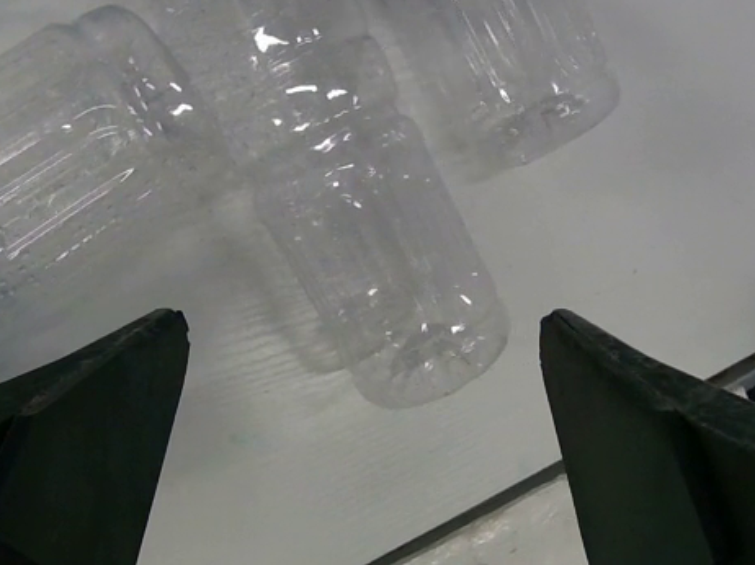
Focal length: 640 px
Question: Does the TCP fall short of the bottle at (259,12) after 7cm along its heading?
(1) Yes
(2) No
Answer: 1

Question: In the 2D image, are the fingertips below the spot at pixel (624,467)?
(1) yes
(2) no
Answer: 2

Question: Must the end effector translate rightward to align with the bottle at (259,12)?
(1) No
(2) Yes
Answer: 1

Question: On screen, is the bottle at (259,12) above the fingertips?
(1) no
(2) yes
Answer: 2

